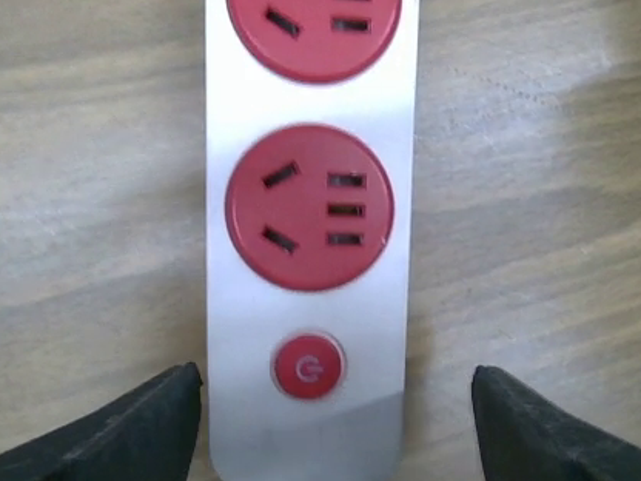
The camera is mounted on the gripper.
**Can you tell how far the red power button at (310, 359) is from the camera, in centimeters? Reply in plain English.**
The red power button at (310, 359) sits 13.6 cm from the camera.

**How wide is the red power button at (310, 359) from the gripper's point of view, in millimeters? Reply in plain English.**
Side to side, the width of the red power button at (310, 359) is about 16 mm.

